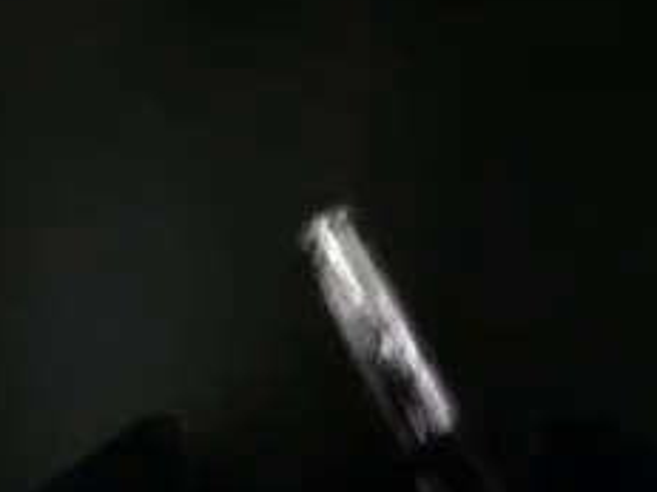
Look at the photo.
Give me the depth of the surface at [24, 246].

5.2 in or so.

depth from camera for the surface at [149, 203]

The depth is 5.3 in.

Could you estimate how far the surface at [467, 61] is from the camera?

Depth: 5.5 in.

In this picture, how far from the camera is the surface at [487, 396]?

It's roughly 5.1 in from the lens.

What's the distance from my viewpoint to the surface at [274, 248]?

The camera is 5.2 in from the surface at [274, 248].

